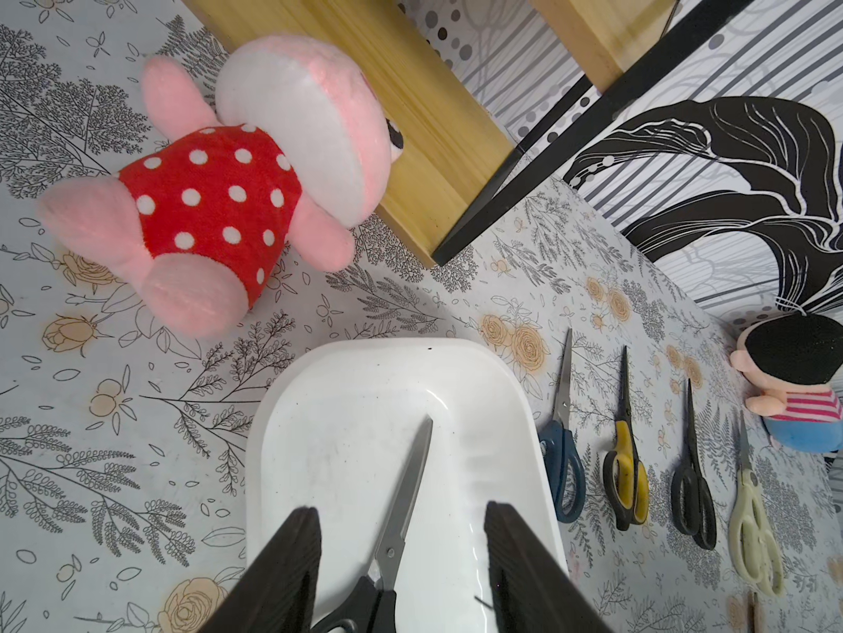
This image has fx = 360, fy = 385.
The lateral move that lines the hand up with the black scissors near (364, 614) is 0.018 m to the left.
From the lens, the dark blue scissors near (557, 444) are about 0.291 m away.
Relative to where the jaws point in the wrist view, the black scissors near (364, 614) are 0.133 m down.
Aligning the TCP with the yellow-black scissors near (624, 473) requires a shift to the right.
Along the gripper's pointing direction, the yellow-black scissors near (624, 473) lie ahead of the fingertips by 0.166 m.
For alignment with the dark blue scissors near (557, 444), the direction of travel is right.
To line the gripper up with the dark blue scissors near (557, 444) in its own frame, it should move 0.131 m to the right and 0.129 m down.
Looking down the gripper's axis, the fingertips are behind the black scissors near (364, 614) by 0.043 m.
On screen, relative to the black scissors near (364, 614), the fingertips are higher.
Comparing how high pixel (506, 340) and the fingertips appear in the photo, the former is higher.
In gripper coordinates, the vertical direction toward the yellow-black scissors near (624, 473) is down.
